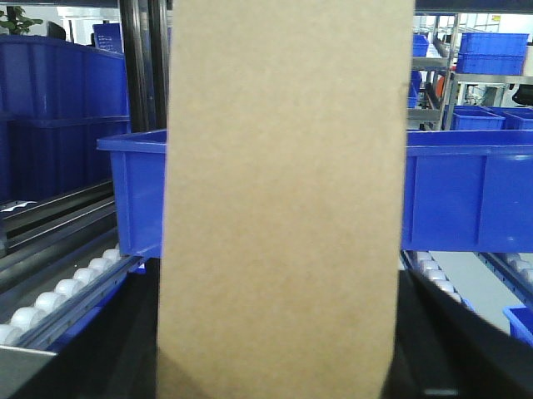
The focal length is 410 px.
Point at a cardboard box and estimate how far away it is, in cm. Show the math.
Location: (287, 184)
Opposite edges: (165, 193), (402, 205)
Span in the image = √((402 - 165)² + (205 - 193)²) = 237 px
Real span ≈ 4.6 cm
Distance = focal length · real span / span in the image = 410 · 4.6 / 237 = 8.0 cm
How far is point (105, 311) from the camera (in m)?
0.087
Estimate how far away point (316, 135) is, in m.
0.077
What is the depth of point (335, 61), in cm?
7.6
